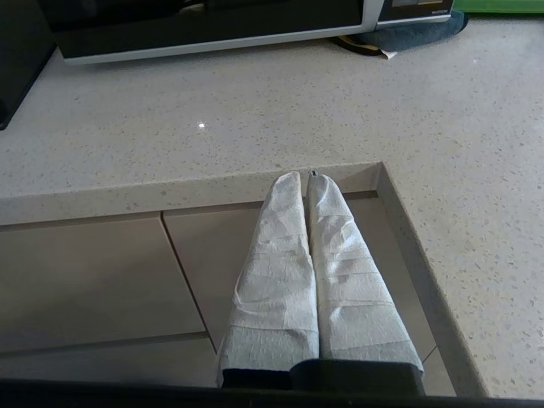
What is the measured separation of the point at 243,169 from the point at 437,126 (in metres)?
0.193

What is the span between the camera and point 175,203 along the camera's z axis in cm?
34.7

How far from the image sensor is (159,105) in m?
0.399

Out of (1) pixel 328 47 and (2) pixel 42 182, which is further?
(1) pixel 328 47

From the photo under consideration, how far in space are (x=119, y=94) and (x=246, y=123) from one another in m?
0.161

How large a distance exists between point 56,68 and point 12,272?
0.838 feet

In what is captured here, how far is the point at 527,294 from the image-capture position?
0.815ft

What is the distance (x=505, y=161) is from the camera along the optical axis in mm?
328

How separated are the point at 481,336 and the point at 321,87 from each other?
0.286m

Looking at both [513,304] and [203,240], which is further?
[203,240]

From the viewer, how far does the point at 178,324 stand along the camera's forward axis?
0.531 m

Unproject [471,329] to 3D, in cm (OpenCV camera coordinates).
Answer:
(12.8, 8.0, 23.4)

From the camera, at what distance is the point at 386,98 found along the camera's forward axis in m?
0.387

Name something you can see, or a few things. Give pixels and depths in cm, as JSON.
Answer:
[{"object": "countertop", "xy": [380, 166], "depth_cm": 33.5}]

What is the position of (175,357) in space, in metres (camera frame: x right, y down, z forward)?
(-0.165, 0.262, 0.616)

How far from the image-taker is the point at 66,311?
465 mm

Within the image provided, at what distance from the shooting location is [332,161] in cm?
33.5
